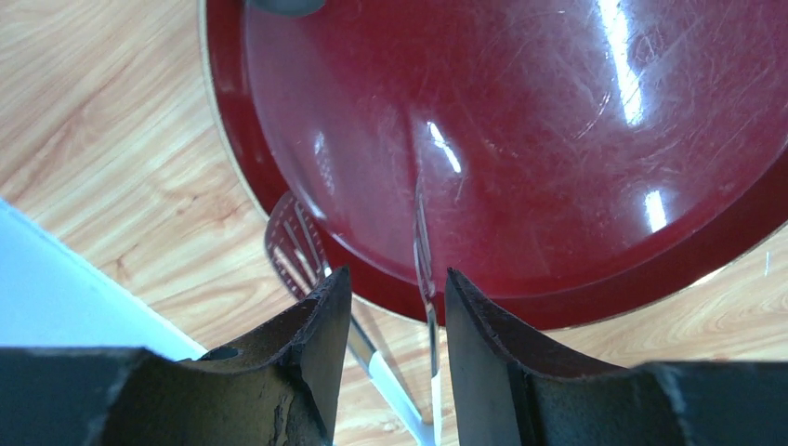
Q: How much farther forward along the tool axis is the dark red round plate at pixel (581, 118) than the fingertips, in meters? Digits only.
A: 0.09
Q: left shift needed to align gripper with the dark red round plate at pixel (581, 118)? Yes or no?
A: No.
